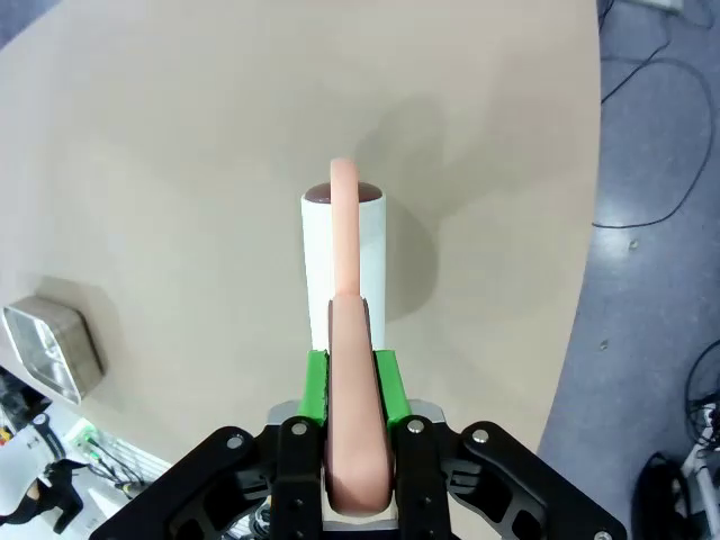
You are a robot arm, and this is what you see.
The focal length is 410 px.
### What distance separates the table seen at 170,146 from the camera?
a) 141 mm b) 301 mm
b) 301 mm

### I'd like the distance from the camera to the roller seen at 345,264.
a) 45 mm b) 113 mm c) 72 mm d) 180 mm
d) 180 mm

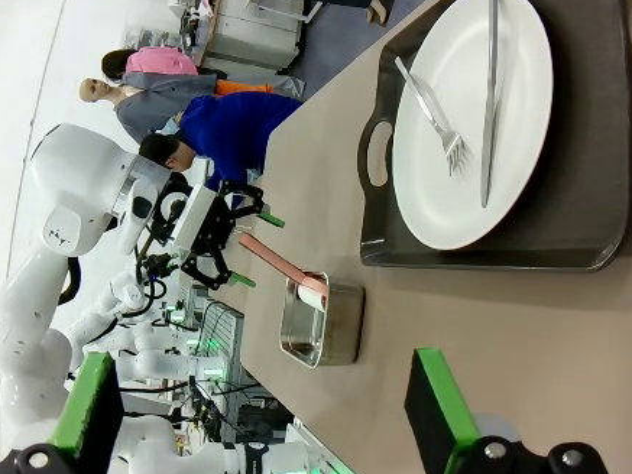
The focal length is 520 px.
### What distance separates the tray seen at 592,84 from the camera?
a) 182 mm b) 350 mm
b) 350 mm

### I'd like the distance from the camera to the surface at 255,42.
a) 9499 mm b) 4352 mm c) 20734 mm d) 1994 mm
b) 4352 mm

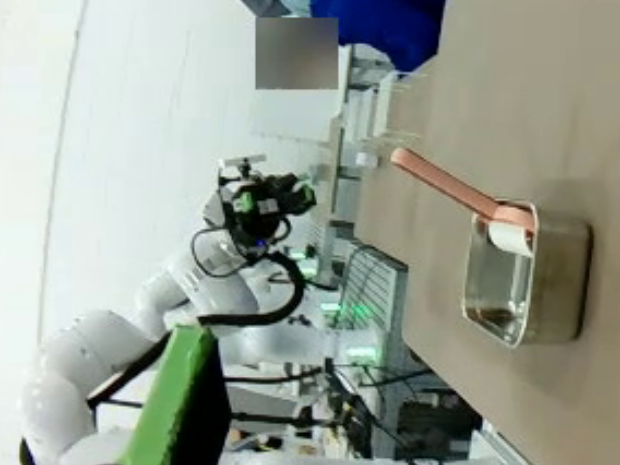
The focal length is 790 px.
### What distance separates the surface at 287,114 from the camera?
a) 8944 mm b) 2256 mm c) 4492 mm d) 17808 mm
c) 4492 mm

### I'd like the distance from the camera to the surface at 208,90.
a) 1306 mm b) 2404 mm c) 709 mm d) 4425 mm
d) 4425 mm

